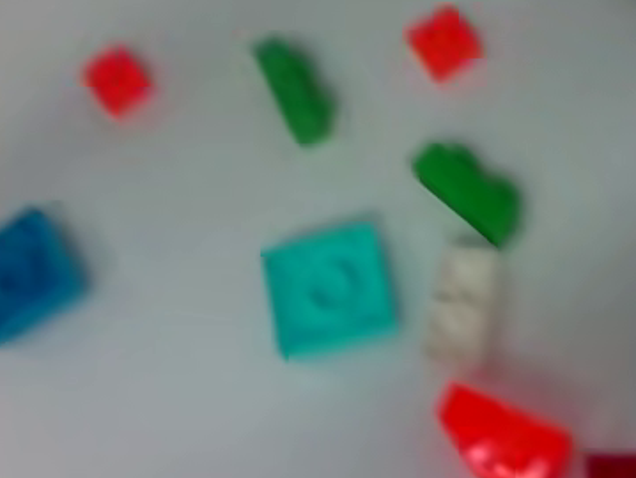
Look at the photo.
Prompt: Can you tell how far the blue block at (18, 271) is from the camera?
Response: Roughly 12.6 inches from the viewpoint.

Prompt: Can you tell how far the teal block at (330, 287) is from the camera?
Response: Roughly 11.4 inches from the viewpoint.

Prompt: Can you tell how far the spot at (84, 333) is from the camera?
Response: Roughly 12.5 inches from the viewpoint.

Prompt: Can you tell how far the spot at (170, 459) is from the camera?
Response: Roughly 11.6 inches from the viewpoint.

Prompt: Can you tell how far the spot at (546, 388) is from the camera?
Response: Roughly 10.7 inches from the viewpoint.

